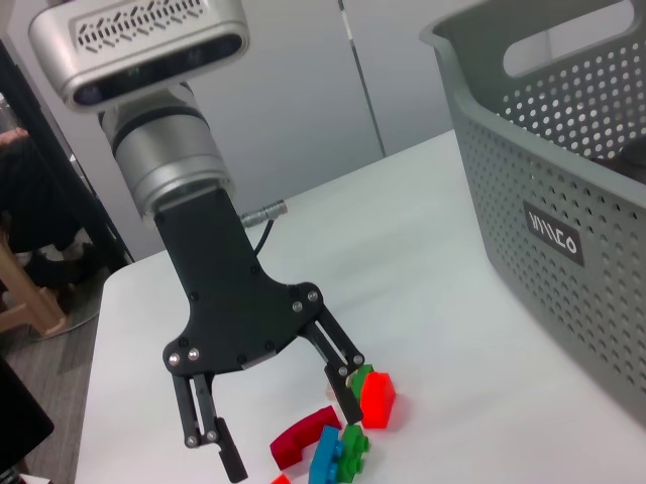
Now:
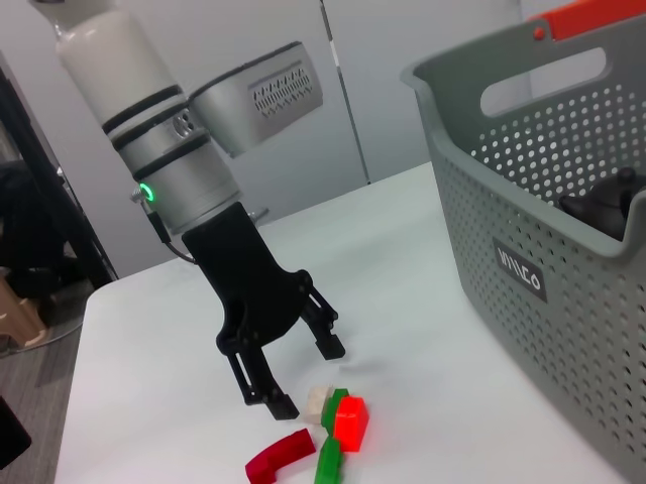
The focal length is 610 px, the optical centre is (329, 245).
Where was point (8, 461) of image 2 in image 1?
[31, 447]
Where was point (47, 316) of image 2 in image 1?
[67, 304]
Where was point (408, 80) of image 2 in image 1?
[427, 38]
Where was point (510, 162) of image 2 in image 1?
[535, 125]
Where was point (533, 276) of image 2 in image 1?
[568, 239]
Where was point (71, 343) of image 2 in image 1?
[90, 330]
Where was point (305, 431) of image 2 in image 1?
[330, 408]
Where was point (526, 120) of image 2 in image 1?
[551, 80]
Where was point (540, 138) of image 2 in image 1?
[566, 99]
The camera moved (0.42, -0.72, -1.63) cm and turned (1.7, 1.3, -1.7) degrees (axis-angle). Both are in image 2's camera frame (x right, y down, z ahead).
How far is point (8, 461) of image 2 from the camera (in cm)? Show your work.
Same point in image 1: (31, 447)
Lens distortion: small
With the camera's turn undone = (31, 447) rotated by (-1.7, -1.3, 1.7) degrees = (4, 460)
Disparity in x = 4 - 8 = -4 px, too small to triangulate
Estimated depth: about 70.0 cm
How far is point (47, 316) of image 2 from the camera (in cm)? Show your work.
Same point in image 1: (67, 304)
Lens distortion: small
With the camera's turn undone = (67, 304) rotated by (-1.7, -1.3, 1.7) degrees = (48, 315)
Disparity in x = 48 - 47 = 1 px, too small to triangulate
Estimated depth: about 238.9 cm
